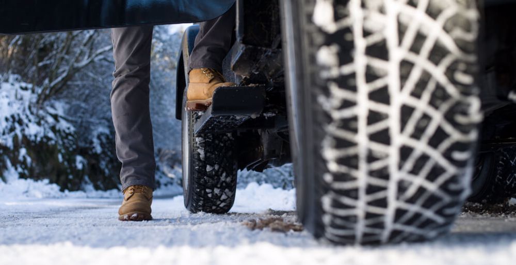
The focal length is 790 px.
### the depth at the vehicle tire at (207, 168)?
Roughly 3.59 m.

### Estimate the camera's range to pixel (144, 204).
Pixel (144, 204) sits about 3.32 m away.

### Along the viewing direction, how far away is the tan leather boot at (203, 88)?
It's about 3.07 m away.

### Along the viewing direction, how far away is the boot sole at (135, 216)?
3.27 m from the camera.

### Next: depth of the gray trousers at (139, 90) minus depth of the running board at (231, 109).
by 0.66 m

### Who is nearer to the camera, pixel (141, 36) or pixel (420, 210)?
The nearer one is pixel (420, 210).

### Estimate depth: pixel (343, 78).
Roughly 2.00 m.

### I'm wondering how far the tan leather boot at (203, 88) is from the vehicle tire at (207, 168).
Somewhere around 0.62 m.

